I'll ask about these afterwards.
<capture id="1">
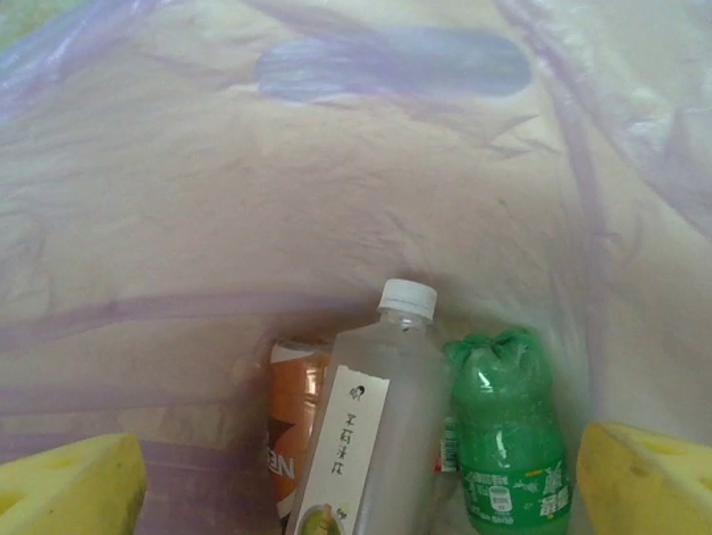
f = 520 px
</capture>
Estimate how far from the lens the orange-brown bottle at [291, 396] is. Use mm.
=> 303
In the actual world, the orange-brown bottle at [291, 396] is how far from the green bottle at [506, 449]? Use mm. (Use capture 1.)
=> 123
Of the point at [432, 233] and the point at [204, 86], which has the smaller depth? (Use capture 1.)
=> point at [204, 86]
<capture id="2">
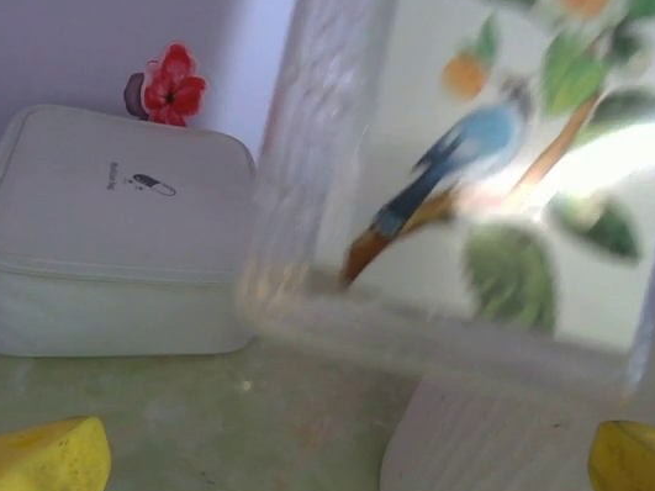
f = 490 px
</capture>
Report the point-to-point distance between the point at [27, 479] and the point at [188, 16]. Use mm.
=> 537
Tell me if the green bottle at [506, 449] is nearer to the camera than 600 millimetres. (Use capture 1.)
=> Yes
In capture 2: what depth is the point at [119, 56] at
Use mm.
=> 512
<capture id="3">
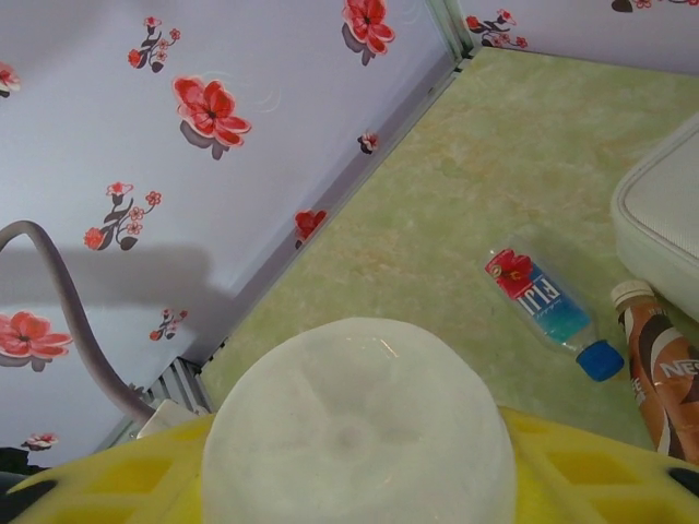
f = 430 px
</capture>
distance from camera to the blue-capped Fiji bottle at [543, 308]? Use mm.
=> 389
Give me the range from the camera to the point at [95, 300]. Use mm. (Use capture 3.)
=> 610
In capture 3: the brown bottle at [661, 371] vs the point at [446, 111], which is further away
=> point at [446, 111]
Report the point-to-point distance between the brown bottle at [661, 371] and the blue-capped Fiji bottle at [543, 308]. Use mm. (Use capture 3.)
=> 101
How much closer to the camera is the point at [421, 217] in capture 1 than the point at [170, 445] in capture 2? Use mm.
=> 97
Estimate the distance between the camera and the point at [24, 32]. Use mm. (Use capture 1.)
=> 601
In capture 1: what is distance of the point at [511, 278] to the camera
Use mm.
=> 266
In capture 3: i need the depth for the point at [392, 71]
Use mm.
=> 701
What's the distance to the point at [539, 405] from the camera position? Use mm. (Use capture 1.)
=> 289
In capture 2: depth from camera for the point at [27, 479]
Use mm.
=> 71
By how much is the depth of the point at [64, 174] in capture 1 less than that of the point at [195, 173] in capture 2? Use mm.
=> 326
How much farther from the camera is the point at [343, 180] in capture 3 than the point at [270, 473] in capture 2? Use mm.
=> 405
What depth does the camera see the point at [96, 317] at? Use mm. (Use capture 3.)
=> 622
